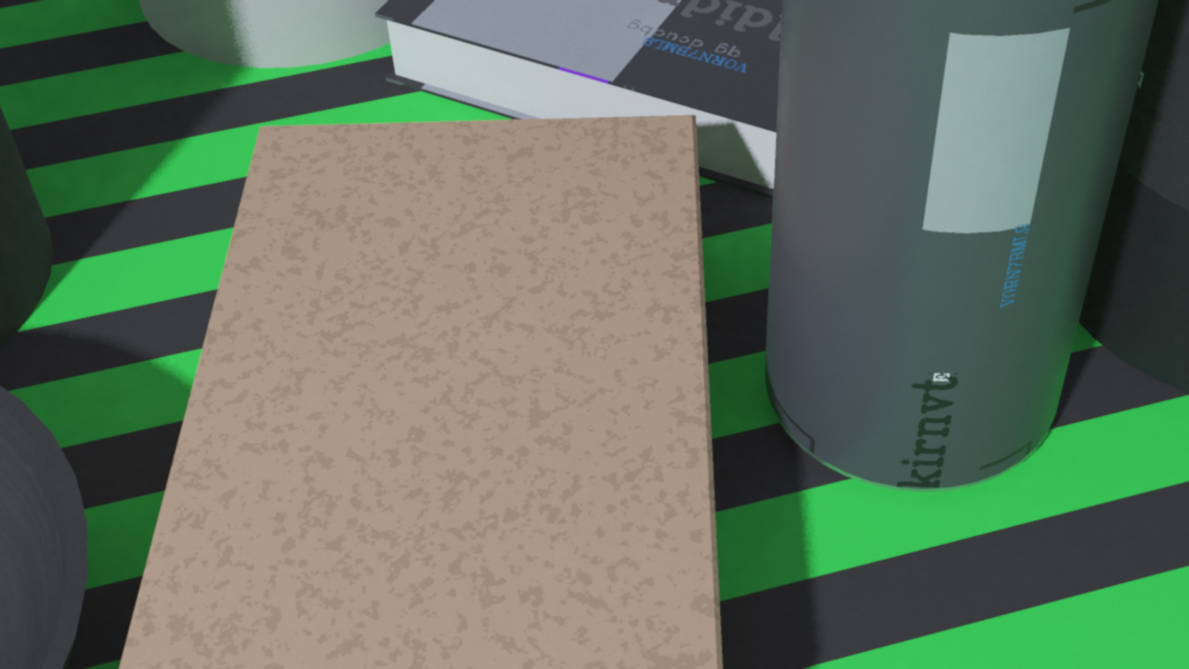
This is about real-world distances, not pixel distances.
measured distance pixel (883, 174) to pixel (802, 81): 18 millimeters
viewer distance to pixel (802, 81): 230 millimeters
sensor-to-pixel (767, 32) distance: 344 millimeters
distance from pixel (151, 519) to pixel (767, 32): 165 millimeters
